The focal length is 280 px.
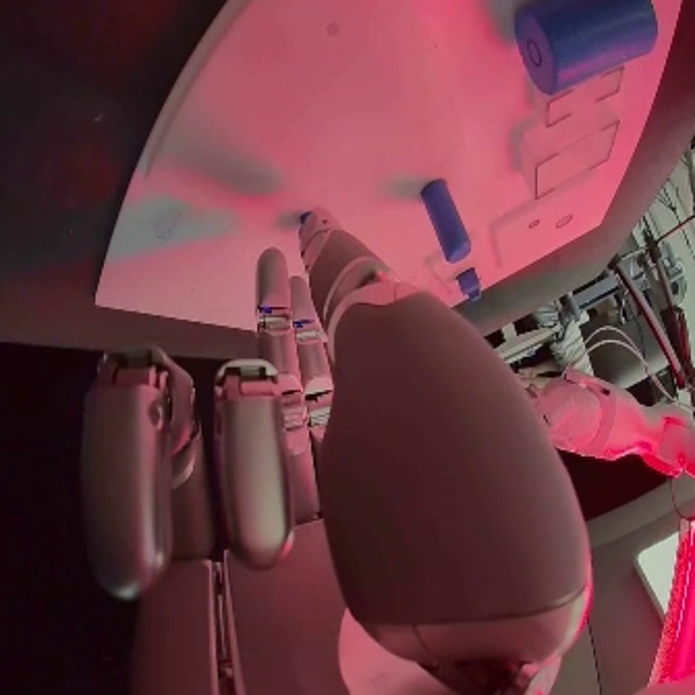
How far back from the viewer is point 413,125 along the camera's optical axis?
0.391 ft

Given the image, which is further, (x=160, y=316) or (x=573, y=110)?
(x=160, y=316)

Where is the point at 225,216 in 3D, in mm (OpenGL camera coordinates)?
(-67, 56, -136)

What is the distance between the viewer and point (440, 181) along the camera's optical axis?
5.78 inches

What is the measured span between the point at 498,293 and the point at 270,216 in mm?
396

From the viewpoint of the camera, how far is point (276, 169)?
122mm

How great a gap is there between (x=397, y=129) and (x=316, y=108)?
0.04m

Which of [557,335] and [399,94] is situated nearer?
[399,94]

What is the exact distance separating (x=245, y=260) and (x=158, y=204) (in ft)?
0.22

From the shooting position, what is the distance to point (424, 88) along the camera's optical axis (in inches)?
3.99

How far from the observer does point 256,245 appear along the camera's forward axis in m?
0.17

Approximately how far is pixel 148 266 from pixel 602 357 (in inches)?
69.09

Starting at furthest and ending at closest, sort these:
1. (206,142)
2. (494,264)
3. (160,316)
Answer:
(494,264), (160,316), (206,142)

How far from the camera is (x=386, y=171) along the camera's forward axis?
143mm

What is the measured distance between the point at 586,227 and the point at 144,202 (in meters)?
0.44

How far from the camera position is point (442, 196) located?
0.465ft

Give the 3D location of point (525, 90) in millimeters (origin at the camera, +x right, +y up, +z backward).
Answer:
(93, 111, -104)

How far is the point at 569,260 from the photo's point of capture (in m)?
0.38

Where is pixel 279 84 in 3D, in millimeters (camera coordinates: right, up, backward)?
(-27, 81, -87)

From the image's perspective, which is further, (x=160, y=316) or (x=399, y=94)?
(x=160, y=316)

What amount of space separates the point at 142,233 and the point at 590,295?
1.61 metres

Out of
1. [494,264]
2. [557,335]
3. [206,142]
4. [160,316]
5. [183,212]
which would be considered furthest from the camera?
[557,335]

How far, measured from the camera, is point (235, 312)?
22.7cm
